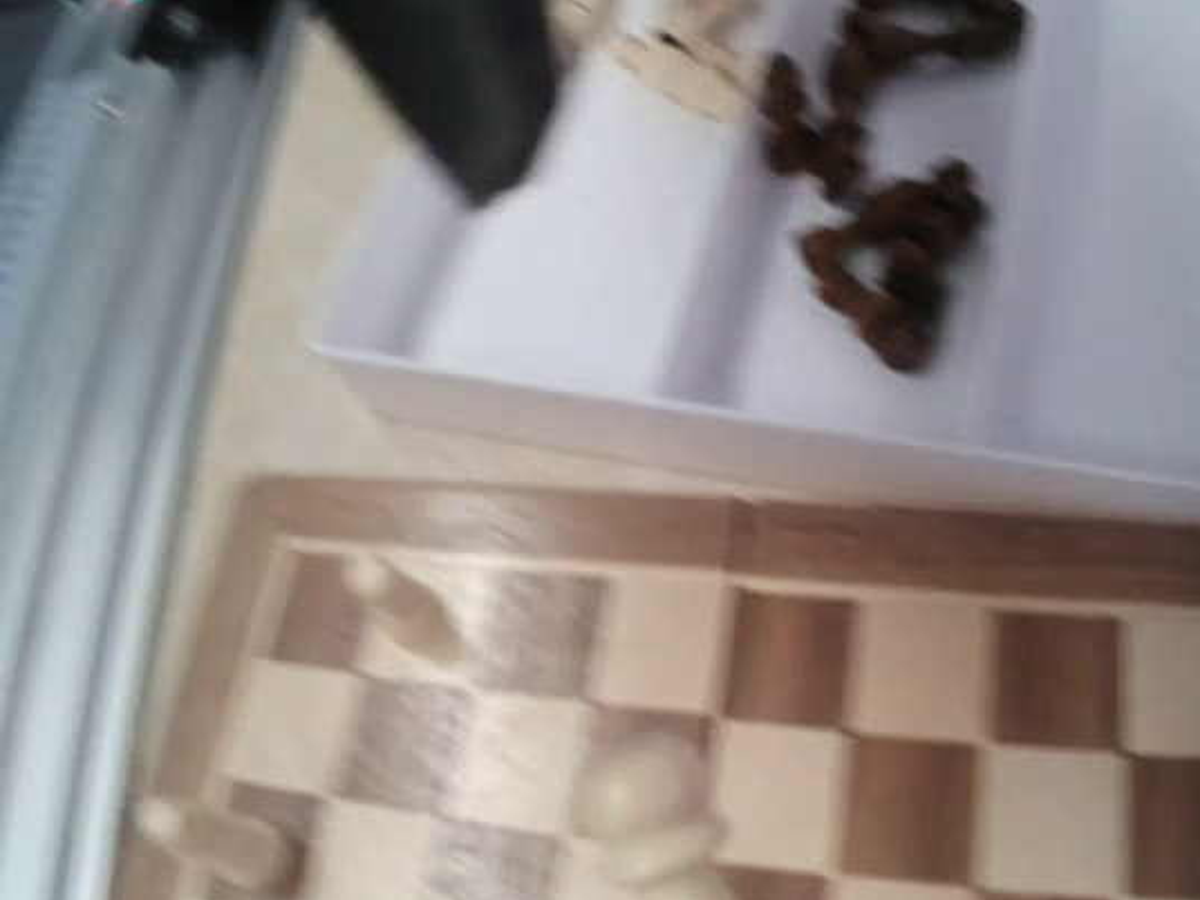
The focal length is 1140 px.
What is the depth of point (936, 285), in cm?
31.7
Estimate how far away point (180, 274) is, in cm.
38.3
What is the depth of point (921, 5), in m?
0.39
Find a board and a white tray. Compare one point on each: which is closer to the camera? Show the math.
Board: at (981, 733), depth ≈ 23.7 cm
White tray: at (623, 310), depth ≈ 34.0 cm
Comparison: 23.7 < 34.0
Closer: board
